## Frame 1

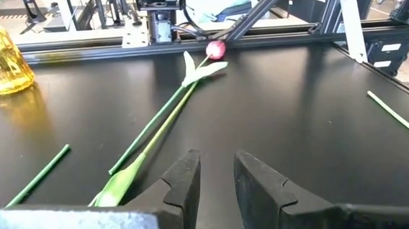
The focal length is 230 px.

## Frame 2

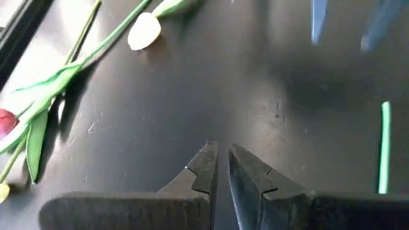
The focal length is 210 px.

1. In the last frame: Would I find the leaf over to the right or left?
left
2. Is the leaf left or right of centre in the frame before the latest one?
left
